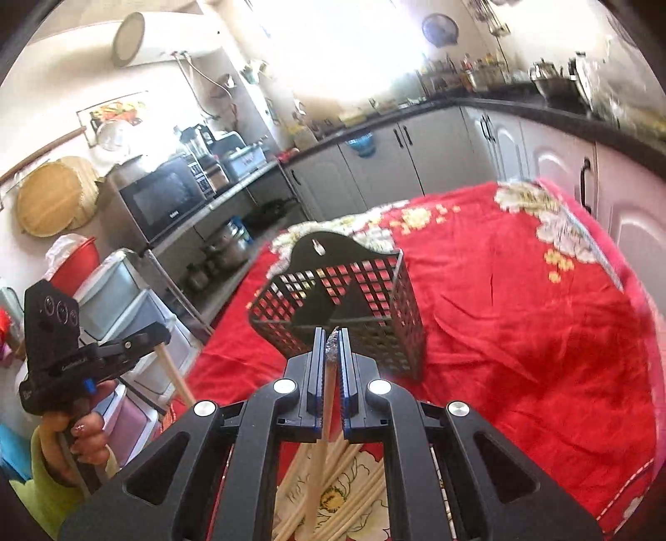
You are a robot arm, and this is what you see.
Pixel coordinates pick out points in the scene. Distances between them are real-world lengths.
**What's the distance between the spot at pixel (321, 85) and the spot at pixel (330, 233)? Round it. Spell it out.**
two hundred ten centimetres

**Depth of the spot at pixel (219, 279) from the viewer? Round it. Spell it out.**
one hundred twenty centimetres

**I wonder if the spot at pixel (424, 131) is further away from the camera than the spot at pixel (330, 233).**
yes

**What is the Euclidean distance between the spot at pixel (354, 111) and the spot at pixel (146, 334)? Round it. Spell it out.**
two hundred one centimetres

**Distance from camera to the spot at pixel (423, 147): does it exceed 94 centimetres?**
yes

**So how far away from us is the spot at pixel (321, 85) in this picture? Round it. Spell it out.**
one hundred seventy centimetres

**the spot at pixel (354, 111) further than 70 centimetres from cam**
yes

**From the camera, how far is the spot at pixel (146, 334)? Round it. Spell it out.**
seventeen centimetres

